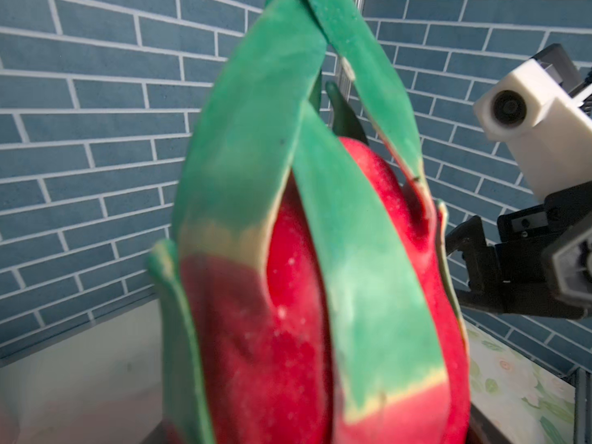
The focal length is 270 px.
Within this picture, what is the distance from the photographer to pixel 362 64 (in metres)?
0.080

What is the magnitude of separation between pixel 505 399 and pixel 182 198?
644mm

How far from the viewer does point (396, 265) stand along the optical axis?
0.060m

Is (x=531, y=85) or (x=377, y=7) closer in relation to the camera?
(x=531, y=85)

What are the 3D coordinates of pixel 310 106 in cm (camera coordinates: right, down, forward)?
(0.4, -2.5, 6.7)

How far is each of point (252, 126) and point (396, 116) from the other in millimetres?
41

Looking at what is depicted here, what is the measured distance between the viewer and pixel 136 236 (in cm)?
55.8

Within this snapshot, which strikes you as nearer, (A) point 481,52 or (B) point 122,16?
(B) point 122,16

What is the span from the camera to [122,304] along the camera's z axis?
1.935ft

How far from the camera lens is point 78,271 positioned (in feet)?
1.682

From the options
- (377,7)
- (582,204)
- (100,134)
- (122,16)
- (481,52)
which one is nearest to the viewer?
(582,204)

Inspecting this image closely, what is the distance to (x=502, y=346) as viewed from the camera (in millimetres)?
557

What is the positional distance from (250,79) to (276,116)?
13 mm

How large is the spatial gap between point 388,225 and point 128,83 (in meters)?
0.523

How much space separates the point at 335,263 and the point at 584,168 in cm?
18.0

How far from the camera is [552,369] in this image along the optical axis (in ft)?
1.819

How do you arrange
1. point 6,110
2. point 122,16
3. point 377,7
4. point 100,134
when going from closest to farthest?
point 6,110, point 122,16, point 100,134, point 377,7

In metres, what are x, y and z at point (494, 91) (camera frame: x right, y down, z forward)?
(0.123, -0.075, 0.163)

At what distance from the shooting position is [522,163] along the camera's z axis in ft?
0.547

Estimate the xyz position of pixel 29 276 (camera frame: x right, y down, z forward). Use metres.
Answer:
(-0.414, 0.080, 0.468)

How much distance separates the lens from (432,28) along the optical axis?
0.580 m

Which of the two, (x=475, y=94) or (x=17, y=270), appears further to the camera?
(x=475, y=94)

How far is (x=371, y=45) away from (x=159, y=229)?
0.582 metres
